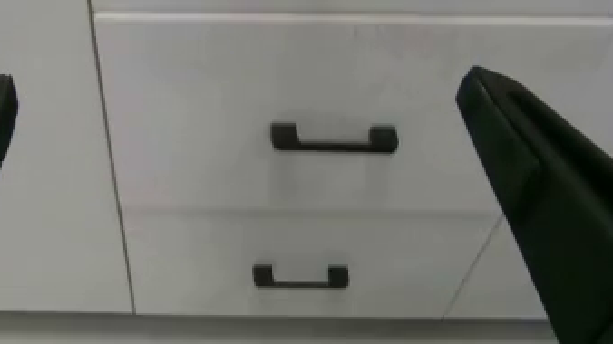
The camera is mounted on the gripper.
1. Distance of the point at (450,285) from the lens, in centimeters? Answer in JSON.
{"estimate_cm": 71.0}
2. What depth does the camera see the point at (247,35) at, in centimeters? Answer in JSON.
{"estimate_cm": 44.3}
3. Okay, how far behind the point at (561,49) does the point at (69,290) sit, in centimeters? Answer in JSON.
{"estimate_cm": 18.2}
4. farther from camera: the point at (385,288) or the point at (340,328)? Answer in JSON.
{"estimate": "point at (340,328)"}
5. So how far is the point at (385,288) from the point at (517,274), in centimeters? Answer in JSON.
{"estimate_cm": 14.2}
